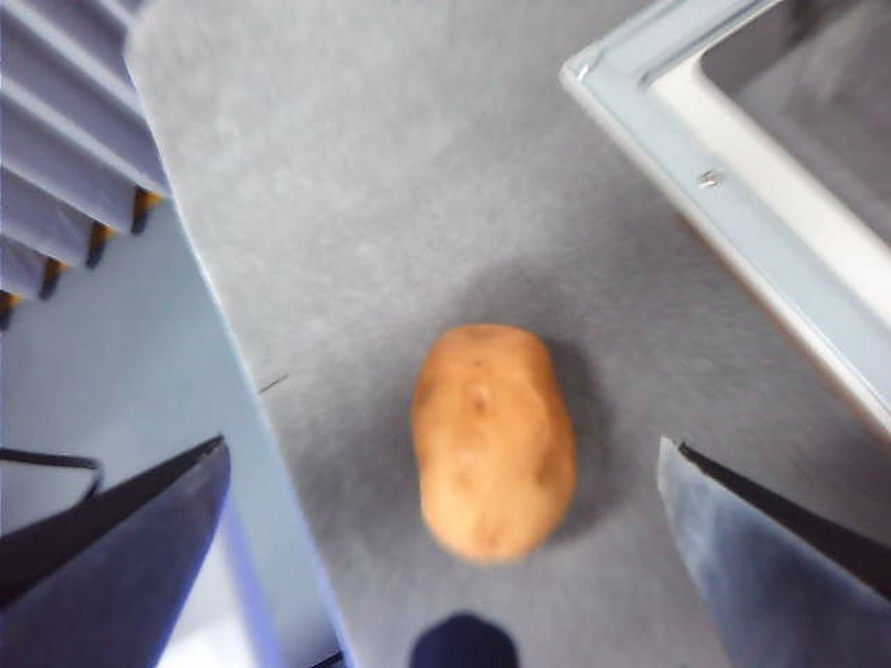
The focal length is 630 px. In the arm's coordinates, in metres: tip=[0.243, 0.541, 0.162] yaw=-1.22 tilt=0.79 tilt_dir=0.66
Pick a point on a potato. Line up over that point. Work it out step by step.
Potato: at (490, 418)
Going straight down, the gripper lands at: (531, 501)
Gap right in the image ≈ -0.011 m
Gap up in the image ≈ 0.028 m
Image right, in the arm's axes = (cos(yaw), sin(yaw)) = (cos(-1.22), sin(-1.22)) = (0.344, -0.939)
Image up, in the arm's axes = (-sin(yaw), cos(yaw)) = (0.939, 0.344)
Move = gap right × image right + gap up × image up = -0.011 × (0.344, -0.939) + 0.028 × (0.939, 0.344) = (0.023, 0.020) m
Target = tip + move = (0.243, 0.541) + (0.023, 0.020) = (0.266, 0.561) m
Length of the move = √(0.023² + 0.020²) = 0.030 m
Lined up already (within 0.02 m)? 0.030 ≥ 0.02, so no
